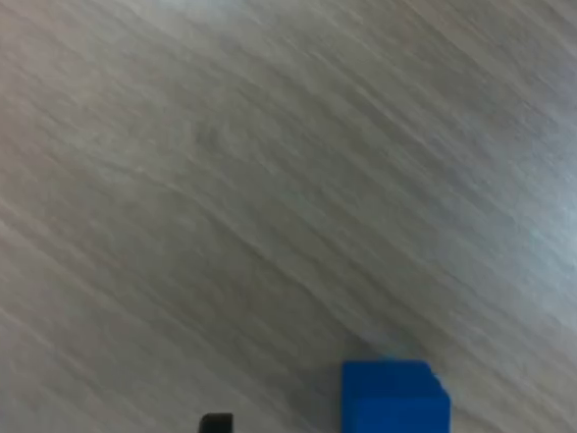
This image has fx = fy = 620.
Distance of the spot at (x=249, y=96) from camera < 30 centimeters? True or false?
True.
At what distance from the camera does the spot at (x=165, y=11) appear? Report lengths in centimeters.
17.5 centimeters.
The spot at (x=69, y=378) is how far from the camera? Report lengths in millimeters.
187 millimeters.
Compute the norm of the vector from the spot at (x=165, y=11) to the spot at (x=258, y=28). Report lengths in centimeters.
2.6 centimeters.
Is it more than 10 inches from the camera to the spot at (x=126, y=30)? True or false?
False.
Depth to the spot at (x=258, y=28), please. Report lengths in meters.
0.177 meters.
